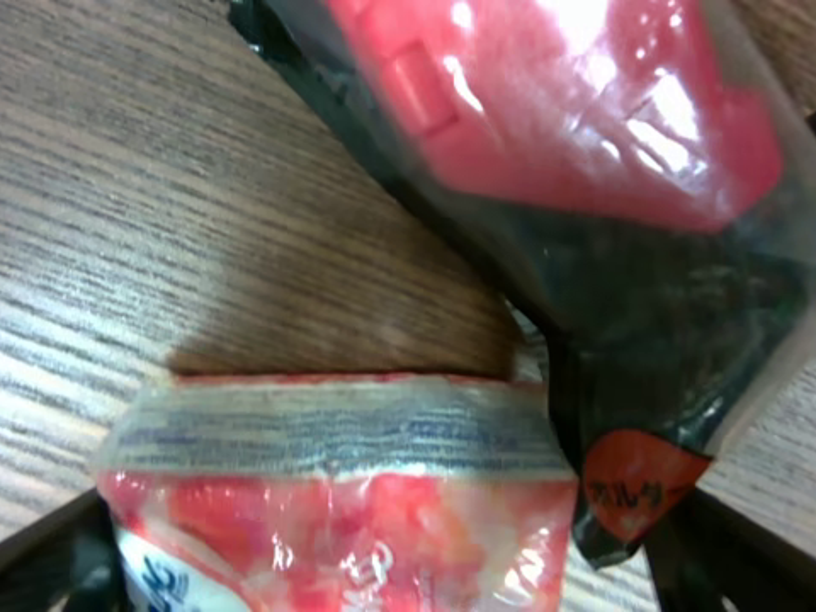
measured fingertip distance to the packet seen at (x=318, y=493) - 2.7cm
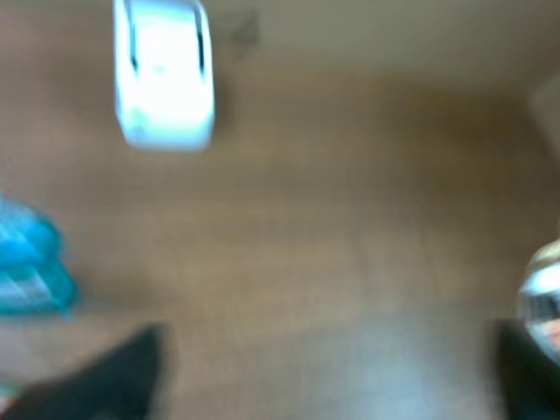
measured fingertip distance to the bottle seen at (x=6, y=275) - 21.8cm
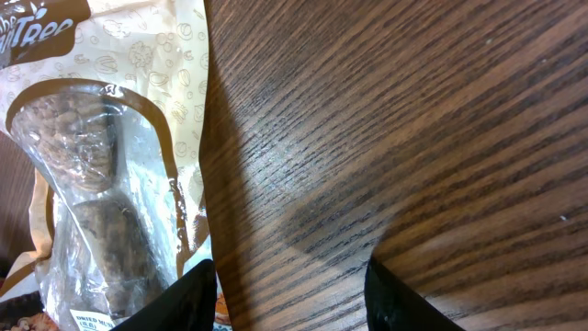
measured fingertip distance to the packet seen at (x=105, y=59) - 9.5cm
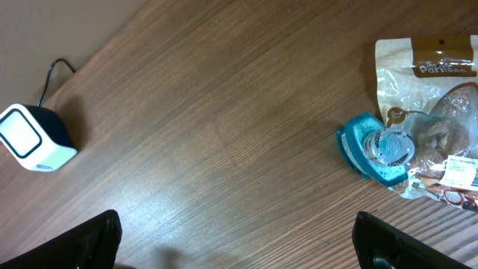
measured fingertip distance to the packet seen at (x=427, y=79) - 34.6cm
